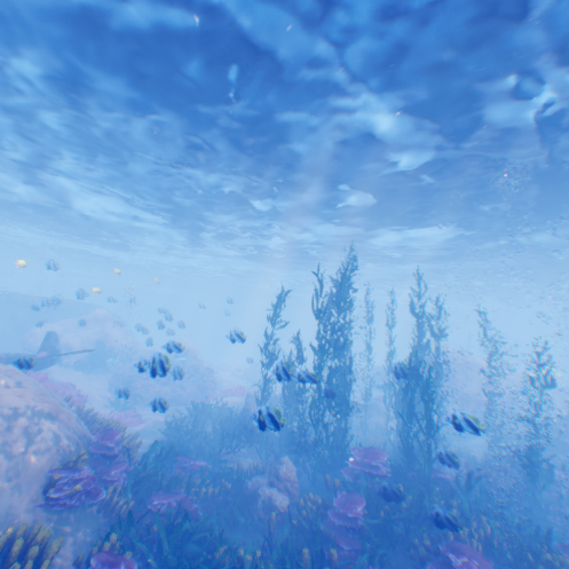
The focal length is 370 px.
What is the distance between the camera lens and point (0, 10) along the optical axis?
8.44 metres

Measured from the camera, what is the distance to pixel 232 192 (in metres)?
20.0

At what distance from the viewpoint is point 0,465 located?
770cm

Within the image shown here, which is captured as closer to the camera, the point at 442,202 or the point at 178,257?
the point at 442,202

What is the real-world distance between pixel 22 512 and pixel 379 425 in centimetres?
1866

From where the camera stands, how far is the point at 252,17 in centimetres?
838

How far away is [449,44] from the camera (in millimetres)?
8938

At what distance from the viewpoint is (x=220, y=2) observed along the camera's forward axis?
7996 millimetres

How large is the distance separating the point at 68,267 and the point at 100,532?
62558 millimetres

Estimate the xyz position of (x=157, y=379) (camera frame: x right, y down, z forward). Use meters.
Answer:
(-9.04, 6.60, 25.75)

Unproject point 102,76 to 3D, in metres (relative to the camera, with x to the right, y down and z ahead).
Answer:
(-5.75, -6.59, 10.75)

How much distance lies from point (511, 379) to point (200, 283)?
166 ft

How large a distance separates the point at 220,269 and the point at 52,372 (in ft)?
96.3

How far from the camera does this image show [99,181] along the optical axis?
19.7 meters

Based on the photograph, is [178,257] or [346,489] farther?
[178,257]

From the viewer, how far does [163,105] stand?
12.2 m

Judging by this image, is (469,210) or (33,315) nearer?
(469,210)

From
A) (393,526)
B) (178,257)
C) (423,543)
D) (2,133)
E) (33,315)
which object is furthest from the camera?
(178,257)

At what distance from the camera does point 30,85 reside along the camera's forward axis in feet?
37.4

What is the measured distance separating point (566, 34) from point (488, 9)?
6.97ft

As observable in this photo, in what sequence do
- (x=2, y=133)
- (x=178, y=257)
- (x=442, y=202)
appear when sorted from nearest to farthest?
(x=2, y=133)
(x=442, y=202)
(x=178, y=257)

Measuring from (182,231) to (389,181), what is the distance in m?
18.3

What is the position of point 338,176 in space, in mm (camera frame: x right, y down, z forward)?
(2453, -5076, 16972)
